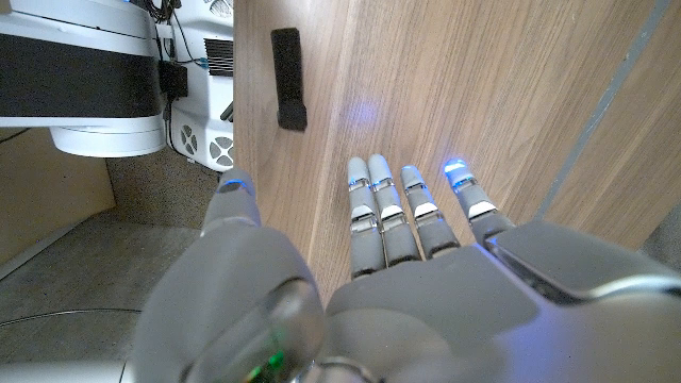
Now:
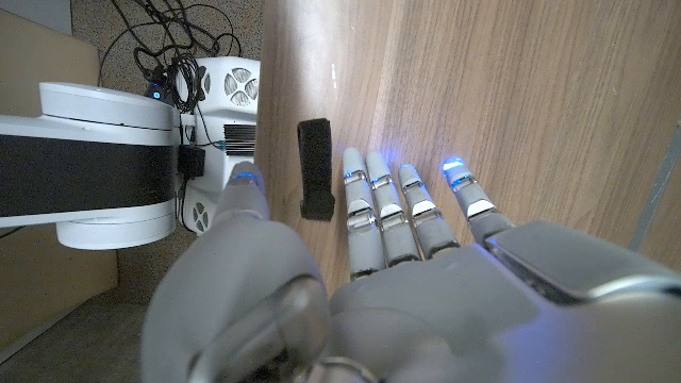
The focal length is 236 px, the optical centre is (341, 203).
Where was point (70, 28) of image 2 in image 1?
out of view
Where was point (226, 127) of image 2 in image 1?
[206, 42]
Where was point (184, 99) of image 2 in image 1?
[158, 5]
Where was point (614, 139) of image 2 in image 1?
[565, 69]
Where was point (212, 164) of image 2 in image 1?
[195, 84]
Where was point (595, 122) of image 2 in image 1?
[550, 51]
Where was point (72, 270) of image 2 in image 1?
[68, 188]
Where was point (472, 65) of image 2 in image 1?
out of view
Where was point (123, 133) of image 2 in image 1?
[100, 38]
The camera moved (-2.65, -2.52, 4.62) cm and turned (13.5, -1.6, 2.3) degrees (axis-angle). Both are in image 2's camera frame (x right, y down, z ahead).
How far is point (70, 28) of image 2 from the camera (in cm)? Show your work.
Match in image 1: out of view, so can't triangulate
Estimated depth ≈ 82.4 cm
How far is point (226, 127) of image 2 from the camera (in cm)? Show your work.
Match in image 1: (206, 42)
Lens distortion: small, but non-square pixels can throw off triangulation
Estimated depth ≈ 72.6 cm
